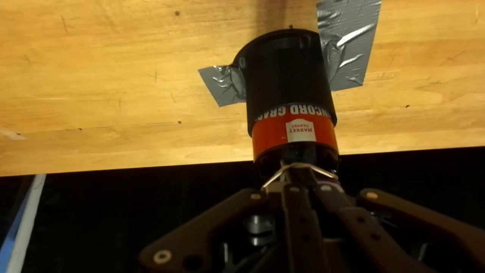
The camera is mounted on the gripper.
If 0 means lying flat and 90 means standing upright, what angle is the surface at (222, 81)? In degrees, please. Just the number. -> 2
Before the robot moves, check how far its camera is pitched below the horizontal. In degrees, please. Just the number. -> 27
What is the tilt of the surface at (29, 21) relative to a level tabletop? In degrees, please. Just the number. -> 0
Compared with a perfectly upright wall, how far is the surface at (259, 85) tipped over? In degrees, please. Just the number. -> 7
